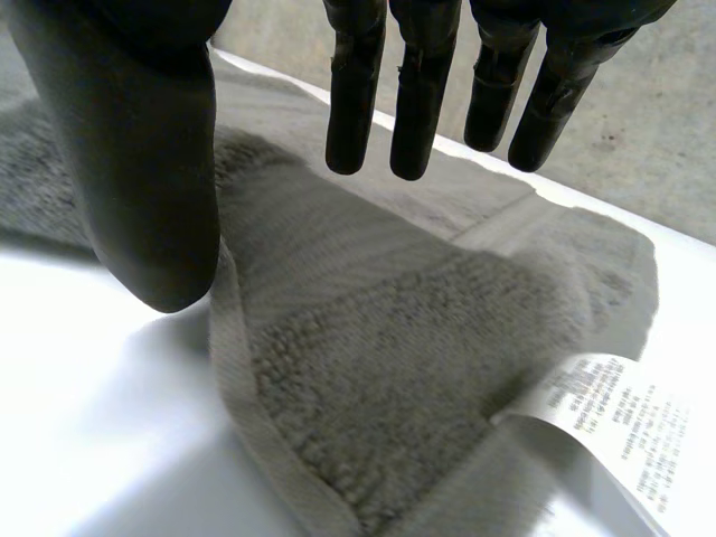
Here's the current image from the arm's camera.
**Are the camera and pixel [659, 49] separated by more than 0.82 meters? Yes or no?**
No.

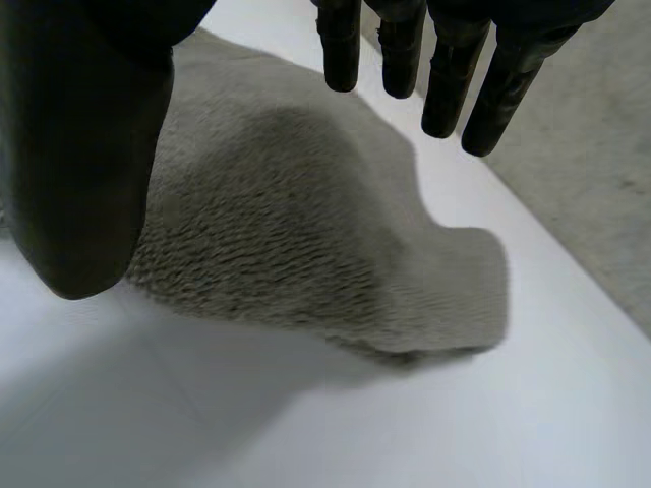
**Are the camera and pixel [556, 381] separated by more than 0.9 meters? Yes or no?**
No.

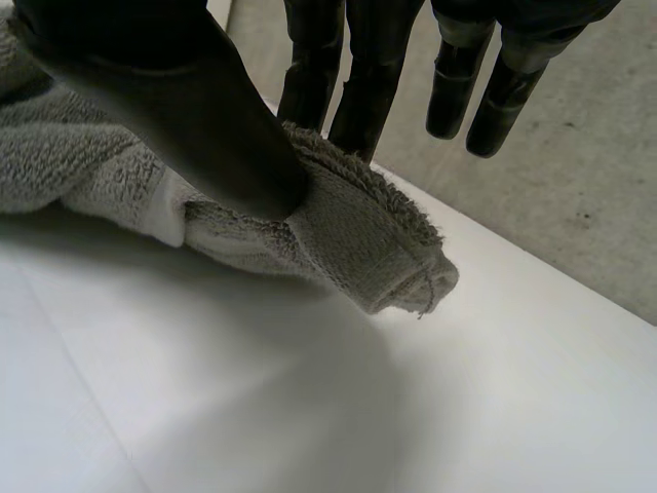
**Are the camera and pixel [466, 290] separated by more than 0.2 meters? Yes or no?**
Yes.

